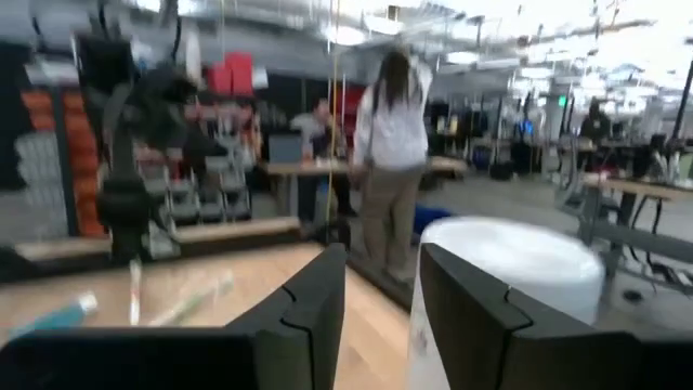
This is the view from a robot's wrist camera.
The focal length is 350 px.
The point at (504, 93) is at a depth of 5.44 m.
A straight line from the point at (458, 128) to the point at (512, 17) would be 1.72 m long.
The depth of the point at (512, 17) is 4.99 m.
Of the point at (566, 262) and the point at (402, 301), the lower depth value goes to the point at (566, 262).
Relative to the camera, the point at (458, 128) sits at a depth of 5.68 m.
